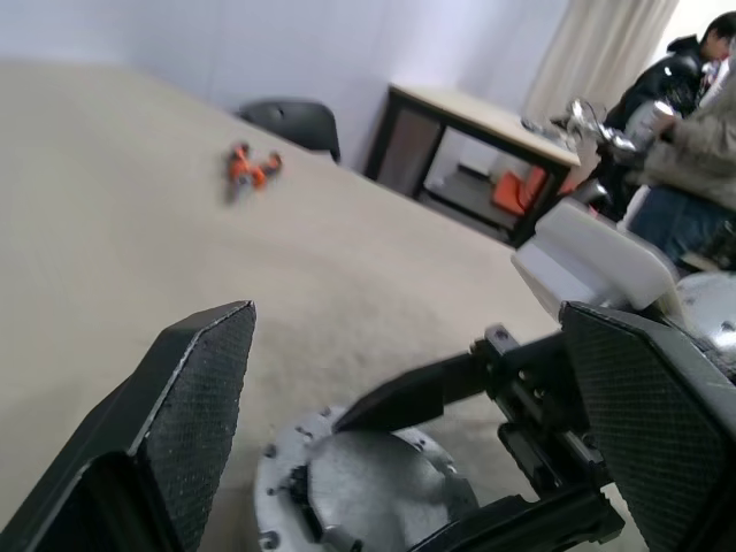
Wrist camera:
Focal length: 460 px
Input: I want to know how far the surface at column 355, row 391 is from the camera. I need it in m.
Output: around 0.256 meters
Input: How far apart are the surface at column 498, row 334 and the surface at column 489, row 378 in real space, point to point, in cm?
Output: around 2.1 centimeters
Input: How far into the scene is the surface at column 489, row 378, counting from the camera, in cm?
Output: around 20.4 centimeters
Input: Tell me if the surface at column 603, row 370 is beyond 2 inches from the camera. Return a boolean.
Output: true
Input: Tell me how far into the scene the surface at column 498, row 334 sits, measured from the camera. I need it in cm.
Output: around 20.2 centimeters
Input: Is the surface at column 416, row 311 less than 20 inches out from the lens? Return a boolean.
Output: true
